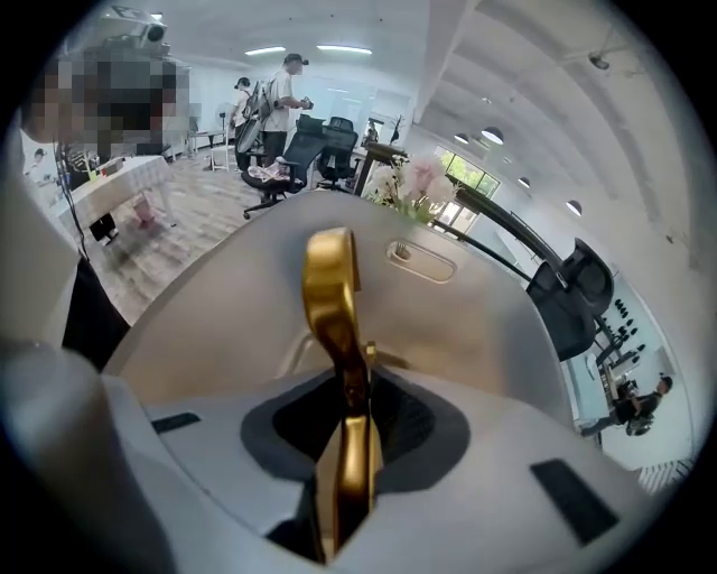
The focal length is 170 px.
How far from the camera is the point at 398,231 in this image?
0.507ft

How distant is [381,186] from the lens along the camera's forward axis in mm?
281

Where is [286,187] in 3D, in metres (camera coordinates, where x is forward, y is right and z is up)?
(1.418, -0.696, 0.927)

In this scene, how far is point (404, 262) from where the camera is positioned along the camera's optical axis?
17.3 centimetres

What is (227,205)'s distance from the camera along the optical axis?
166.8cm

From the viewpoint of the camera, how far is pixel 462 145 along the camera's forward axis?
373.8 cm

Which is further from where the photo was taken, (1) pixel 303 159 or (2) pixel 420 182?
(1) pixel 303 159

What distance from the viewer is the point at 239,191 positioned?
1.94m

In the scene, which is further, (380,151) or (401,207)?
(380,151)

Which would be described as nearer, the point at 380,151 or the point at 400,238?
the point at 400,238

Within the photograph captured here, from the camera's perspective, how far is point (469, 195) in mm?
668

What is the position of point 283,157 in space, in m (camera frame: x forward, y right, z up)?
(1.507, -0.821, 1.394)

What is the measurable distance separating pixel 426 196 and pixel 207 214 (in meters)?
2.33

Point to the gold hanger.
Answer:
(332, 294)

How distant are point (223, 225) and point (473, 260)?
208.5 cm

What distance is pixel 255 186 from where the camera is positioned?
1261 mm

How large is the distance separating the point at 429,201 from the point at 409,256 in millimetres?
129

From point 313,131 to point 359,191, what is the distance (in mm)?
1411
